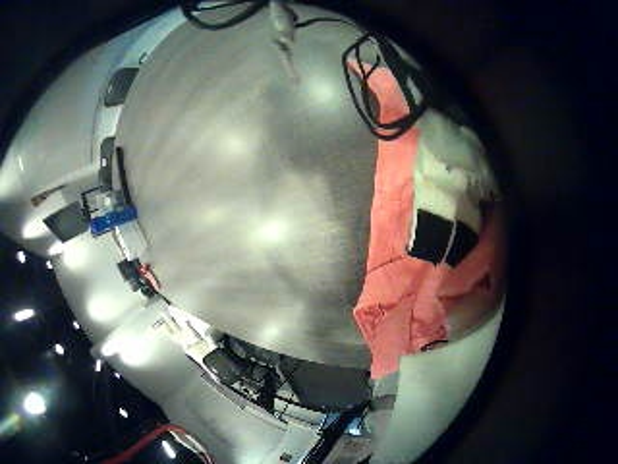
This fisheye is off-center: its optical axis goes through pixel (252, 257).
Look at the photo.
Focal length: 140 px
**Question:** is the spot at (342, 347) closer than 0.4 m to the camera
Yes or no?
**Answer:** Yes

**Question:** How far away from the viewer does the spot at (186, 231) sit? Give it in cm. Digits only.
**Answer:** 35.3

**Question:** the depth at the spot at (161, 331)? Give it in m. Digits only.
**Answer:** 3.655

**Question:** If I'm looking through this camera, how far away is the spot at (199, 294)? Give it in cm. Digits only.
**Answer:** 48.2

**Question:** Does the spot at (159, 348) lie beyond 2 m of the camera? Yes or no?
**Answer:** Yes

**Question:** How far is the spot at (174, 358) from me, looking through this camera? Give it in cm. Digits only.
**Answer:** 354.4

